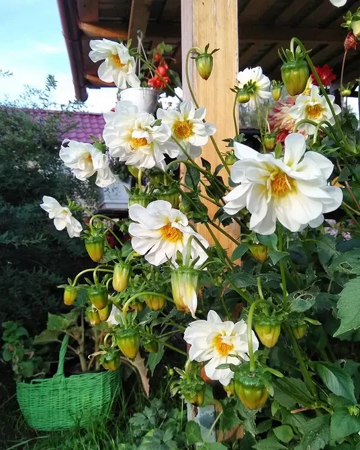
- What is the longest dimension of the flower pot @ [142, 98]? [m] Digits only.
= 0.18
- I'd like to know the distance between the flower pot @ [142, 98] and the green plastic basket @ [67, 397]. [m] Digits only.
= 1.39
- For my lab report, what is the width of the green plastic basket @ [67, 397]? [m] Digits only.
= 0.38
